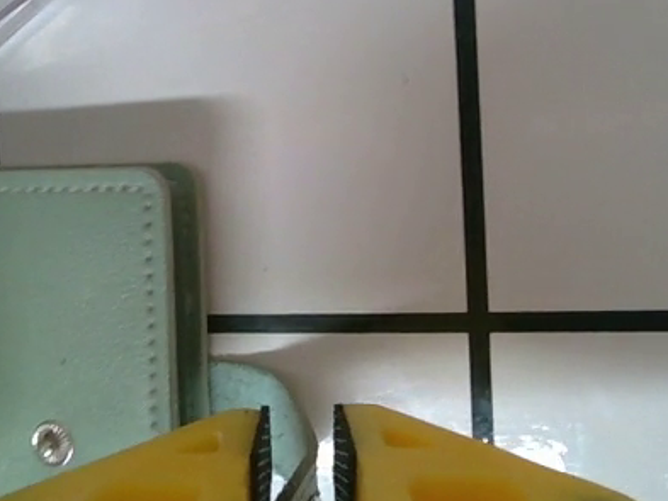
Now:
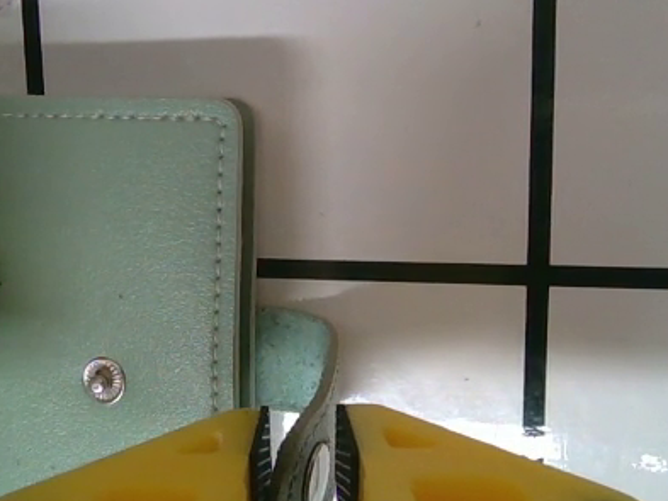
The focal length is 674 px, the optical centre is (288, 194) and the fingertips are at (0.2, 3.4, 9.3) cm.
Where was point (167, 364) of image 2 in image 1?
[111, 426]
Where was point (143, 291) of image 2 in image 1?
[84, 356]
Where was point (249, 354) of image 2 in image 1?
[201, 409]
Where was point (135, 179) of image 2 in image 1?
[69, 249]
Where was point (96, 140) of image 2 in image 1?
[31, 213]
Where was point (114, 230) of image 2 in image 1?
[53, 299]
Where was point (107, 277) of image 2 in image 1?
[50, 345]
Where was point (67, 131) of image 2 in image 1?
[5, 205]
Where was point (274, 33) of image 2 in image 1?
[213, 94]
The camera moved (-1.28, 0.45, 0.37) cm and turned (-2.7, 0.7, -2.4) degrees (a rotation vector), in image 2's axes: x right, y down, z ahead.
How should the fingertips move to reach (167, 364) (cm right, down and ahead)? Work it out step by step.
In image 1: (111, 426)
Lens distortion: small
Corrected for the turn = (111, 426) rotated by (2.7, -0.7, 2.4) degrees = (96, 384)
Disparity in x = 96 − 167 = -71 px
Pixels from centre = 96 − 288 = -192 px
Depth = (focal length × move right − pixels from centre × move ahead) / disparity = (674 × (-1.28) − (-192) × 0.37) / (-71) = (-862.72 − (-71.04)) / (-71) = -791.68 / (-71) = 11.2 cm
Right of the camera = (x − centre x) × depth / focal length = (167 − 288) × 11.2 / 674 = -2.0 cm
Down from the camera = (y − centre y) × depth / focal length = (364 − 194) × 11.2 / 674 = 2.8 cm
From the fingertips = (right, down, depth) − fingertips = (-2.0, 2.8, 11.2) − (0.2, 3.4, 9.3) = (-2.2, -0.6, 1.9) cm
Between the fingers? no
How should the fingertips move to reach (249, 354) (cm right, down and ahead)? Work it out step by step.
In image 1: (201, 409)
Lens distortion: small
Corrected for the turn = (201, 409) rotated by (2.7, -0.7, 2.4) degrees = (186, 371)
Disparity in x = 186 − 249 = -63 px
Pixels from centre = 186 − 288 = -102 px
Depth = (focal length × move right − pixels from centre × move ahead) / disparity = (674 × (-1.28) − (-102) × 0.37) / (-63) = (-862.72 − (-37.74)) / (-63) = -824.98 / (-63) = 13.1 cm
Right of the camera = (x − centre x) × depth / focal length = (249 − 288) × 13.1 / 674 = -0.8 cm
Down from the camera = (y − centre y) × depth / focal length = (354 − 194) × 13.1 / 674 = 3.1 cm
From the fingertips = (right, down, depth) − fingertips = (-0.8, 3.1, 13.1) − (0.2, 3.4, 9.3) = (-1.0, -0.3, 3.8) cm
Between the fingers? no
